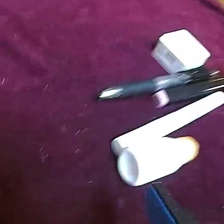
The estimated depth of the orange cap @ (192, 148) from the camera is 191 millimetres.
The camera is separated from the dark pen @ (142, 86) by 210 millimetres.
Between the orange cap @ (192, 148) and the spot at (140, 43), the distance is 136 millimetres.
The image puts the white tube @ (170, 125) at a depth of 199 millimetres.
